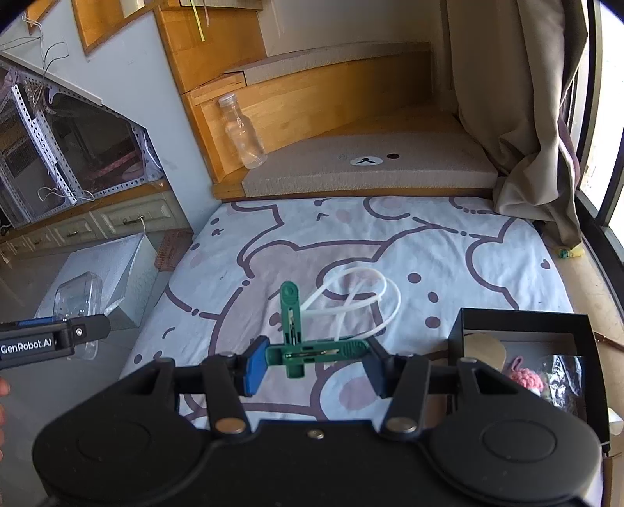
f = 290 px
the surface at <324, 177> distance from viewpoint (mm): 566
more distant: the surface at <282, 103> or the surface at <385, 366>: surface at <282, 103>
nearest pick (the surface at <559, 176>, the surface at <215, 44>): surface at <559, 176>
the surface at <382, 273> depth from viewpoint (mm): 436
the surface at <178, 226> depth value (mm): 825
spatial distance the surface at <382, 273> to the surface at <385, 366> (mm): 349
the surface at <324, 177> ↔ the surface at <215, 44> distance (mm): 459
